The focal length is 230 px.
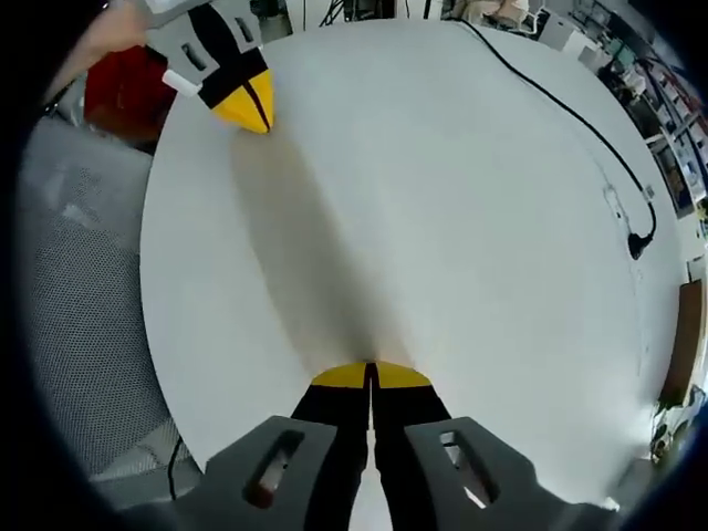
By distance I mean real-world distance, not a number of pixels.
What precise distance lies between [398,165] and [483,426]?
0.225m

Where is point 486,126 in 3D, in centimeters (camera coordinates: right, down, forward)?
(12.4, -13.7, 19.2)

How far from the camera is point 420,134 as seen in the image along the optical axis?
188 millimetres

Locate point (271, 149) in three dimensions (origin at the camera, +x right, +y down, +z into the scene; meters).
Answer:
(-0.087, -0.100, 0.187)

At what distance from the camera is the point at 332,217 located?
0.558ft

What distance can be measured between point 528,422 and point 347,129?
310 millimetres

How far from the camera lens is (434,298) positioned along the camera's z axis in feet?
0.513

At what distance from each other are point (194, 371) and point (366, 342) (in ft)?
0.512

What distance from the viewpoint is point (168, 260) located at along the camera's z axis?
6.64 inches

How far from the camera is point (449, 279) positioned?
159 millimetres

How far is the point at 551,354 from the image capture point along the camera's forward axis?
14.2 centimetres

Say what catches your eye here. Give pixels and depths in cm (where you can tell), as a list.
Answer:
- table (444, 200): 17.3 cm
- red box (131, 91)
- cable (564, 110)

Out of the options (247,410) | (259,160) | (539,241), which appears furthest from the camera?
(259,160)

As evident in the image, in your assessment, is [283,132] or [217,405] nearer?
[217,405]

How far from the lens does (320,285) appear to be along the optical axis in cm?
16.0

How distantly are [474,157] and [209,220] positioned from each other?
0.245m

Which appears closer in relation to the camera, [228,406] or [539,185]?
[228,406]

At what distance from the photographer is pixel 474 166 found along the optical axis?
0.180m
